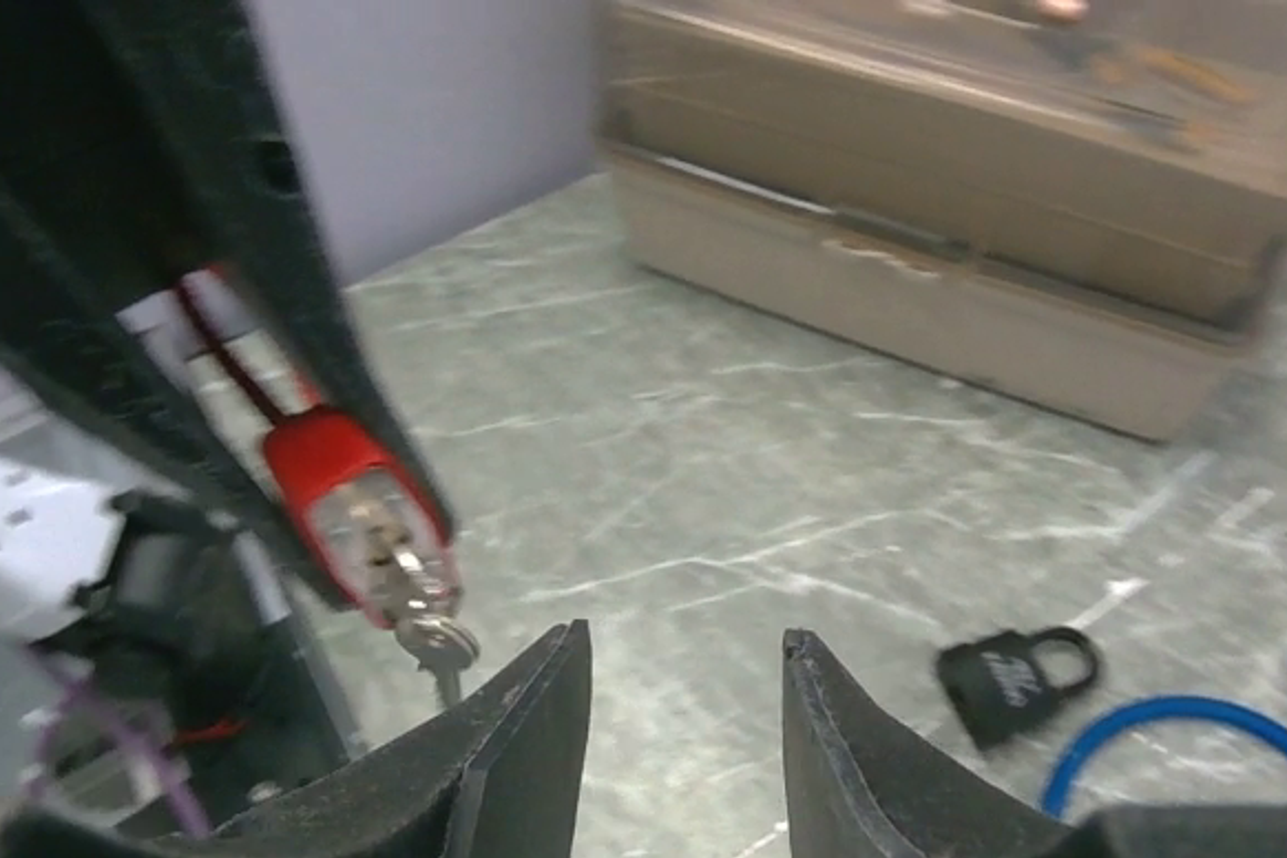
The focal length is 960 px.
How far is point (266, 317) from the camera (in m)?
0.17
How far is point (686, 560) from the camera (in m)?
0.59
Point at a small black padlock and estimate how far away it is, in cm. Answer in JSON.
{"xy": [1002, 695], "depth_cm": 51.2}
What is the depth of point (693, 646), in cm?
56.2
